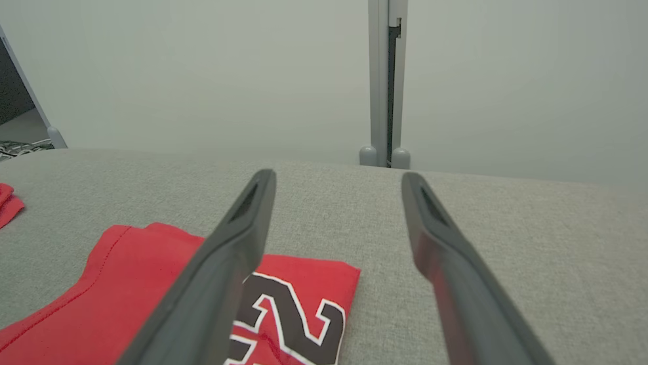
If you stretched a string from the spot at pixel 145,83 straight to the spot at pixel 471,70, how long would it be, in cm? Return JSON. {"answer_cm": 73}
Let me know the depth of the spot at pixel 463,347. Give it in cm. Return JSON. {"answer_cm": 6}
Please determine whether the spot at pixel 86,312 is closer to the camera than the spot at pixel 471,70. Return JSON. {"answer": true}
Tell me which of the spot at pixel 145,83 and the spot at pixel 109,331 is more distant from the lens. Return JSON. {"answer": "spot at pixel 145,83"}
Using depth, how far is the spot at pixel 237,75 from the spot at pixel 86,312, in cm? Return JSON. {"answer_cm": 57}
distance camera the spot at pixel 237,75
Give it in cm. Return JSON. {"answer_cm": 69}
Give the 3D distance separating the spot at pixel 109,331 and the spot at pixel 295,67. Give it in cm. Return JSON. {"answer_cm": 55}
